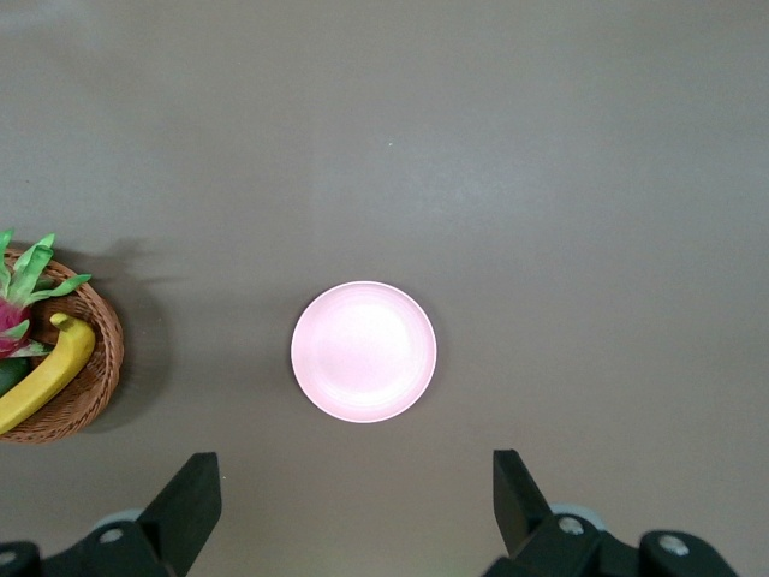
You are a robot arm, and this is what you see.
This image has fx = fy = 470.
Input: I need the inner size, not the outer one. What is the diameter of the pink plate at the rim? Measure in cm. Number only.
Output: 18.0
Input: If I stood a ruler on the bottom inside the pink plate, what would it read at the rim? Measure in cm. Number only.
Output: 1.2
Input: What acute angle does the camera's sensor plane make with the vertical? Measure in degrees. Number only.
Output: 83
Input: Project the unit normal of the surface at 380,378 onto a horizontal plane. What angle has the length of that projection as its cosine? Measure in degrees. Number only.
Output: 89
